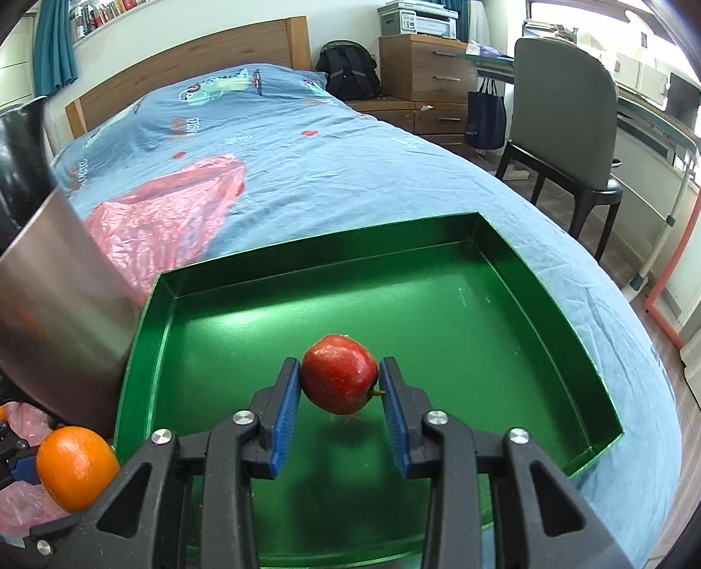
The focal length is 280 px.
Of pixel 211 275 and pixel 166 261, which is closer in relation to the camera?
pixel 211 275

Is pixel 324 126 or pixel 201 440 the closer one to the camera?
pixel 201 440

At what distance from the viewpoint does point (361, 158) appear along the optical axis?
41.6 centimetres

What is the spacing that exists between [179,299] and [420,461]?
0.795 feet

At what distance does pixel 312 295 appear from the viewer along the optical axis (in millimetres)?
217

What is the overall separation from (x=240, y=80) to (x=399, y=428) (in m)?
1.334

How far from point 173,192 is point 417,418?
1.611 ft

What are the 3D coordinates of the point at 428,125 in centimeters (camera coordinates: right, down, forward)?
(45.8, -92.2, 138.8)

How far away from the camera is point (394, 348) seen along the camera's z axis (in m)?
0.181

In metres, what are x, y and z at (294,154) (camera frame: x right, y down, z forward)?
(-0.099, -0.235, 0.458)

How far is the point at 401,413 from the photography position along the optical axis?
0.082 m

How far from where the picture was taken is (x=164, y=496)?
0.133 ft

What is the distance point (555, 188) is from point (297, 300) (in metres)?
1.887

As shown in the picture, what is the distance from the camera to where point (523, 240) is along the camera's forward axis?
0.790 feet

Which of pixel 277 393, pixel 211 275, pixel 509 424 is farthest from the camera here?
pixel 211 275

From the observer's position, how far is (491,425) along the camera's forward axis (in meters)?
0.138

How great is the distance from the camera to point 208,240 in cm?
27.0

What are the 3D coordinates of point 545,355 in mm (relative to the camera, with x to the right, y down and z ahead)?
(142, 50, 162)

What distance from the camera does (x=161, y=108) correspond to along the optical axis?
756 mm

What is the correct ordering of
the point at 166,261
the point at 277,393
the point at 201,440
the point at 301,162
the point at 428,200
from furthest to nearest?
the point at 301,162 > the point at 428,200 > the point at 166,261 > the point at 277,393 > the point at 201,440

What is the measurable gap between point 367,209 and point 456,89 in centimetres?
157.6

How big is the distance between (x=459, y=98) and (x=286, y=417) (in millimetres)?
1827

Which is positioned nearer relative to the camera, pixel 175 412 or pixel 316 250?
pixel 175 412
